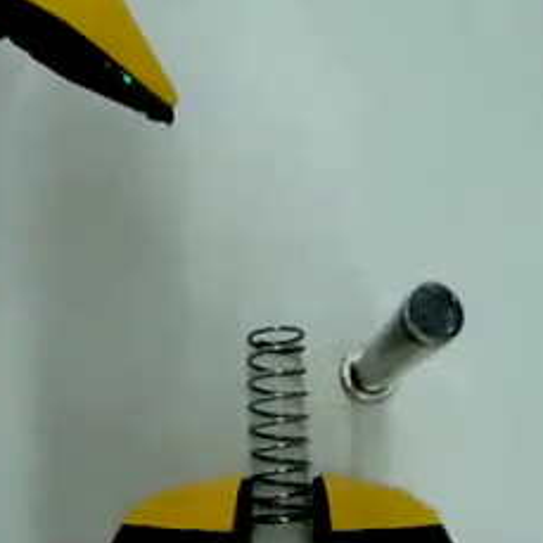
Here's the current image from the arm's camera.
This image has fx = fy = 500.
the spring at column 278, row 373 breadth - 0.6 inches
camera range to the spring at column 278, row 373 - 5.3 inches
